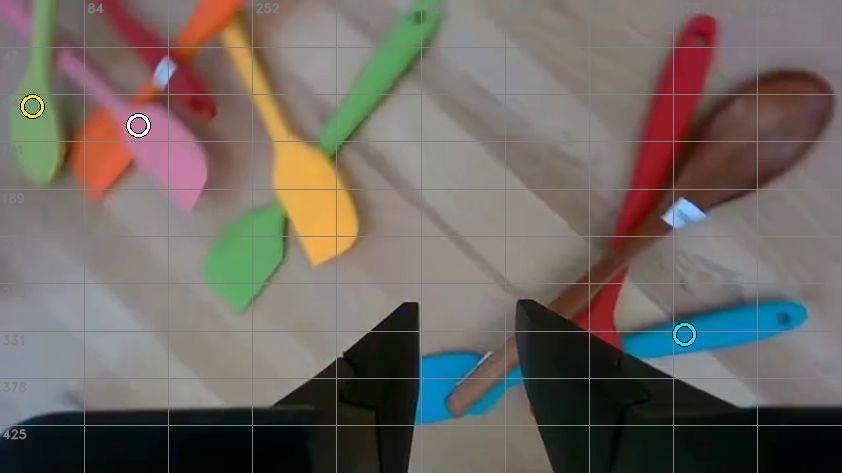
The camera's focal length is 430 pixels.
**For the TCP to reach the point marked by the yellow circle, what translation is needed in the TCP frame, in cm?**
left: 24.4 cm / up: 4.5 cm / forward: 16.6 cm

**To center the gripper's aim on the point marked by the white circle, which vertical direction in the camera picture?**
up

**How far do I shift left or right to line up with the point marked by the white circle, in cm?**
left: 17.0 cm

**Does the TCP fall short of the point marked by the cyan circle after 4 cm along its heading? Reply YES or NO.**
YES

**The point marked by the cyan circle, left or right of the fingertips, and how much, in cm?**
right: 11.3 cm

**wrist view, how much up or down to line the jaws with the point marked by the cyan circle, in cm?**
down: 5.5 cm

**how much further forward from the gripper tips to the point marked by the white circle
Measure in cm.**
14.6 cm

